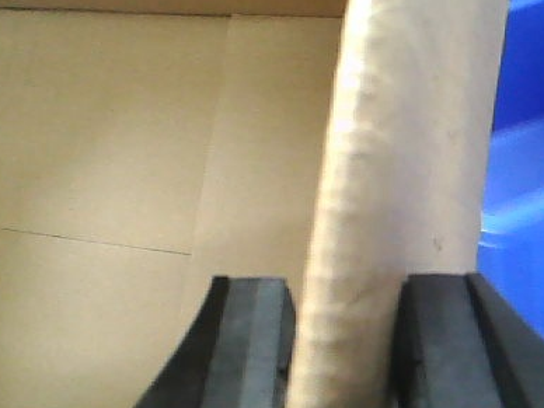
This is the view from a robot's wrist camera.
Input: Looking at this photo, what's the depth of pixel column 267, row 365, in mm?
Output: Somewhere near 89 millimetres.
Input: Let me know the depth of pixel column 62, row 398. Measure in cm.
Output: About 36.2 centimetres from the camera.
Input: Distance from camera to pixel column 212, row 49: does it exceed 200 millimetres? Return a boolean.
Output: True
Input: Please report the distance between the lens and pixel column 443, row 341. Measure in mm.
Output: Its depth is about 90 millimetres.
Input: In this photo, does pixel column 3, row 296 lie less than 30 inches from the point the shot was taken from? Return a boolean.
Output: True
